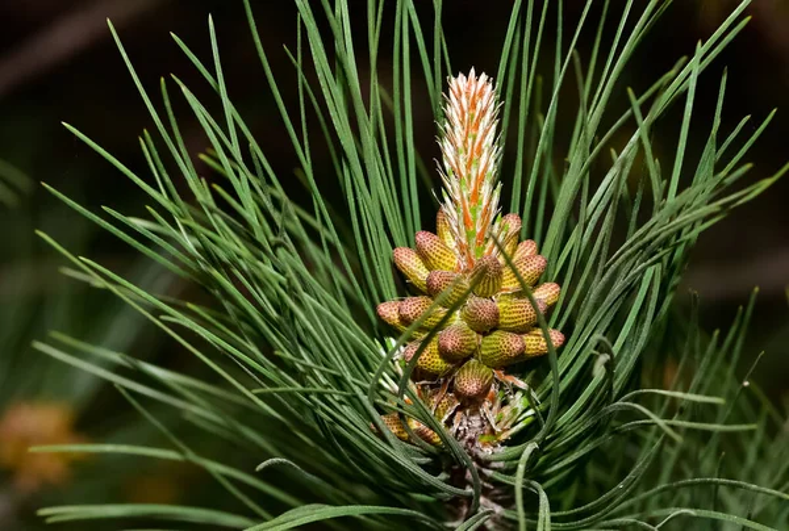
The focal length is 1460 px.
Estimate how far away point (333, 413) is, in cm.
34.7
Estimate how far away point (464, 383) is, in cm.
34.7
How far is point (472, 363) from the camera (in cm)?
35.2
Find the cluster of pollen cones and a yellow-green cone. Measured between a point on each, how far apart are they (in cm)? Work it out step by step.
Cluster of pollen cones: pixel (470, 285), depth: about 32.6 cm
Yellow-green cone: pixel (518, 313), depth: about 34.7 cm
Difference in the image plane: about 1.4 cm
Depth difference = 34.7 - 32.6 = 2.1 cm
Distance = sqrt(difference in the image plane^2 + depth difference^2) = sqrt(1.4^2 + 2.1^2) = 2.5 cm
